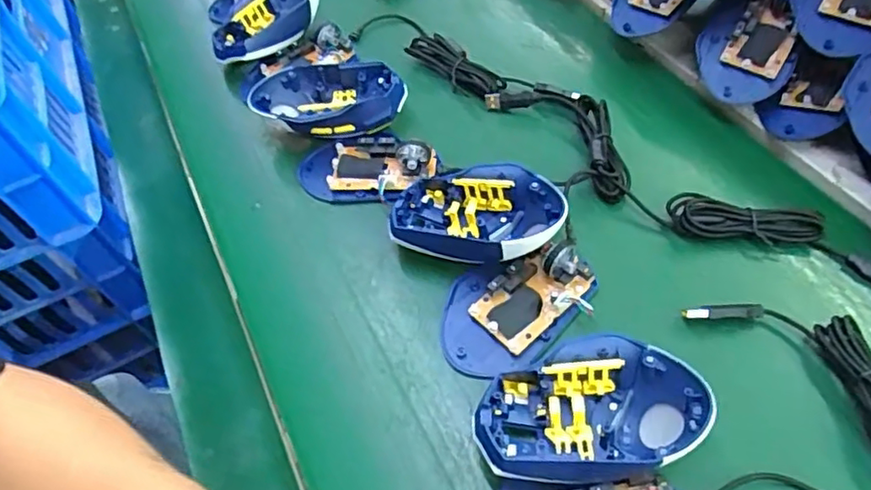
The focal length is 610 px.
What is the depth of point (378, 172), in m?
0.457
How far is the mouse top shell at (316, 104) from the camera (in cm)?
50.7
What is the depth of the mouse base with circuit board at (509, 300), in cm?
38.8
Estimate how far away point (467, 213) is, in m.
0.404
